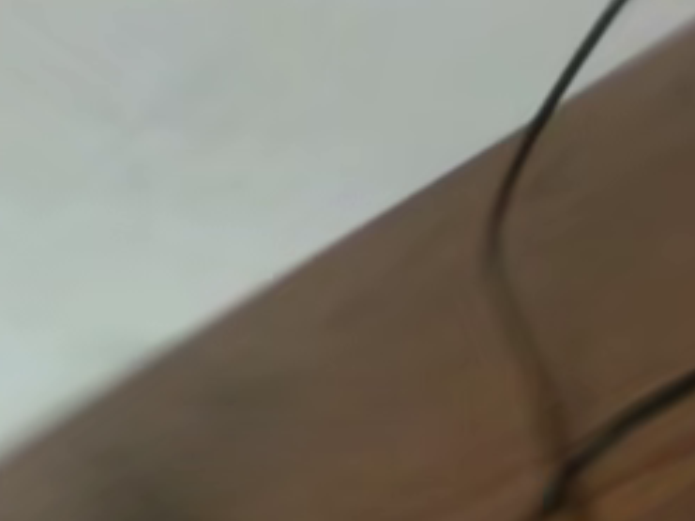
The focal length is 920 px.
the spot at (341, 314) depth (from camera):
0.546 m
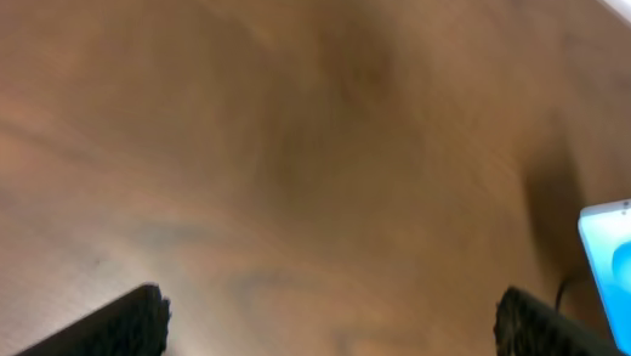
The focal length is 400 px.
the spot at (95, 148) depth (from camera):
0.350 m
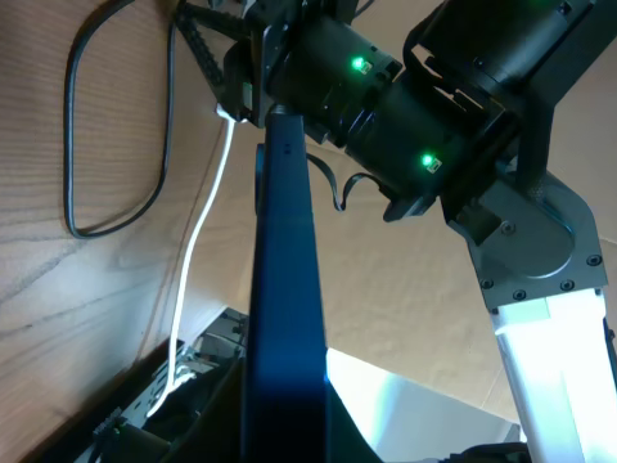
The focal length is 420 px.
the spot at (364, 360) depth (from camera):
0.930 m
